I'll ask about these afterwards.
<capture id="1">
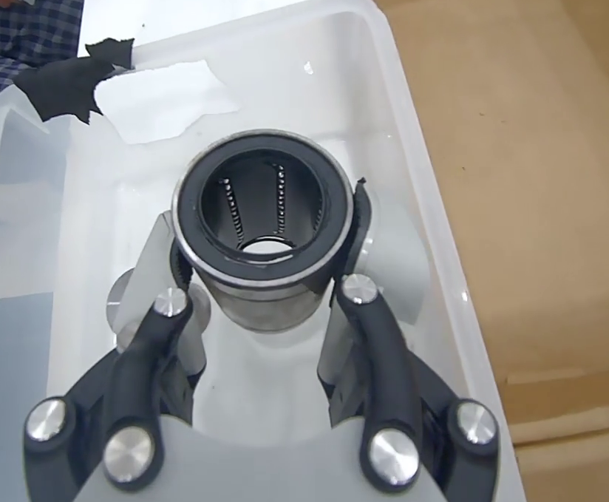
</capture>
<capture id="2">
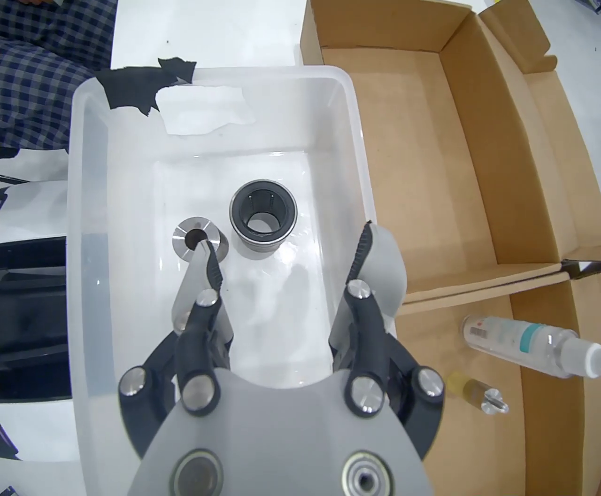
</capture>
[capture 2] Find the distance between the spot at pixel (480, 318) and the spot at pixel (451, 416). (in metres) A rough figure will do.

0.11 m.

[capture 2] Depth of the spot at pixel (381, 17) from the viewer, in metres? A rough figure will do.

0.25 m.

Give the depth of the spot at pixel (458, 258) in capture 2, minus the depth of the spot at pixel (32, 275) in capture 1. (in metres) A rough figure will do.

0.07 m.

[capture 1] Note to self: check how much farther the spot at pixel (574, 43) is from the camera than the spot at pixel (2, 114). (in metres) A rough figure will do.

0.07 m.

